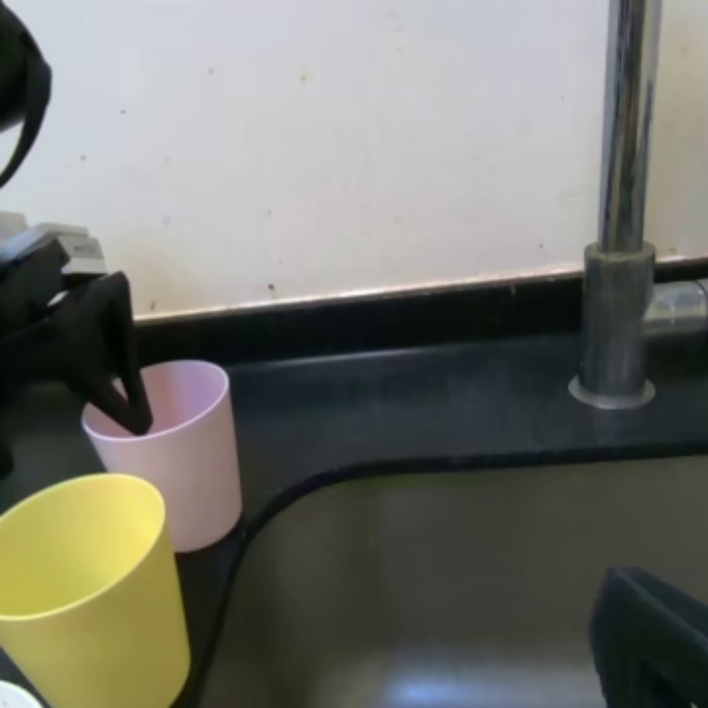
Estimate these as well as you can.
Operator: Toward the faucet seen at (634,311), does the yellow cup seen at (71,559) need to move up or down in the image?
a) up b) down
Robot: a)
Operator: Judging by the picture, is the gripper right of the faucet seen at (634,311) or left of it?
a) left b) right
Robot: a)
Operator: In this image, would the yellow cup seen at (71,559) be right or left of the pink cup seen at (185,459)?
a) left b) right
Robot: a)
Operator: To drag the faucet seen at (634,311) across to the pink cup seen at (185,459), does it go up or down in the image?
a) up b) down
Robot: b)
